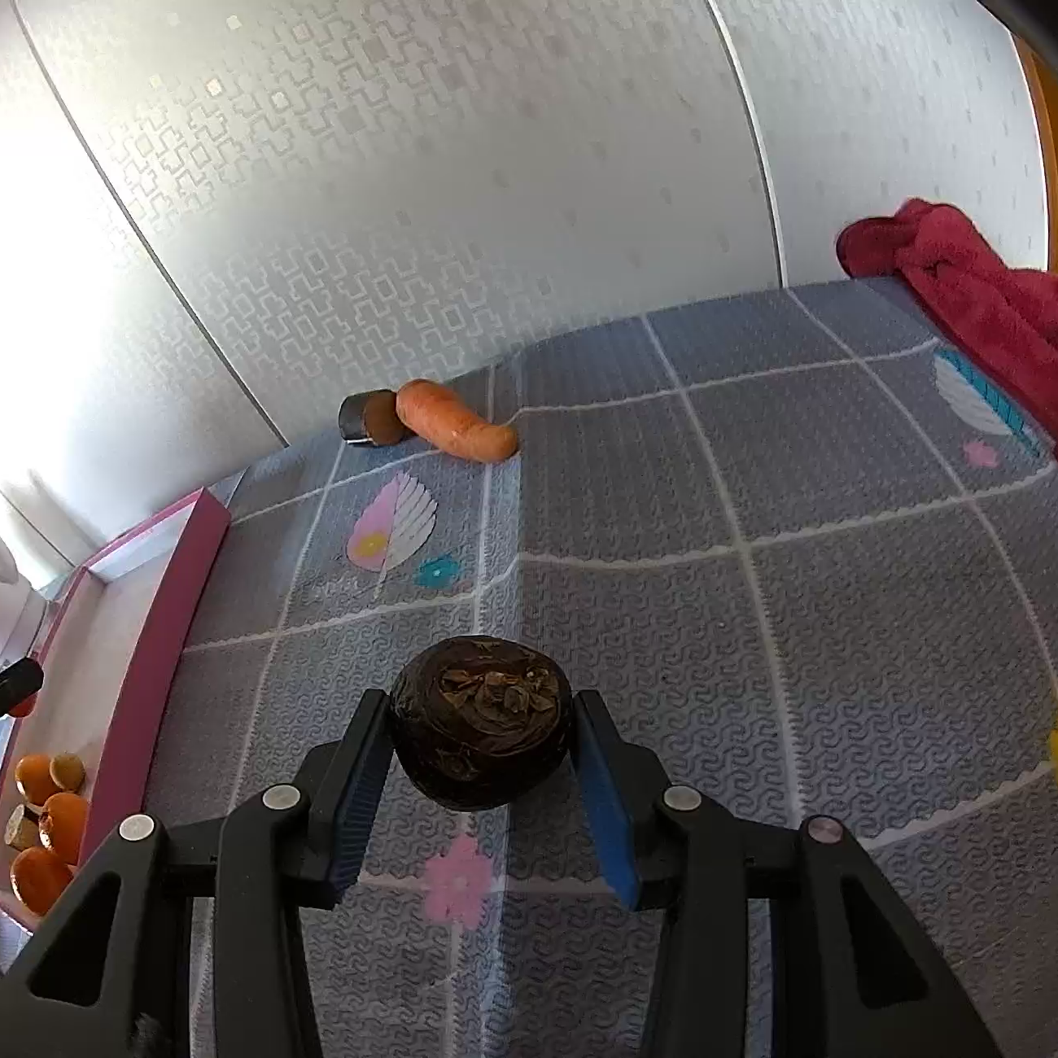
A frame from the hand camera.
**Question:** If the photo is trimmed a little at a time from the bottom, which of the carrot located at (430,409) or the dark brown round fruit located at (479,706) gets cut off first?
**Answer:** the dark brown round fruit

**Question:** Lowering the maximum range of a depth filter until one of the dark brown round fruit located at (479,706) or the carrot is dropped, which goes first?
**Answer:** the carrot

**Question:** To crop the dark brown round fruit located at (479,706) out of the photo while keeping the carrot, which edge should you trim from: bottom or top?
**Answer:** bottom

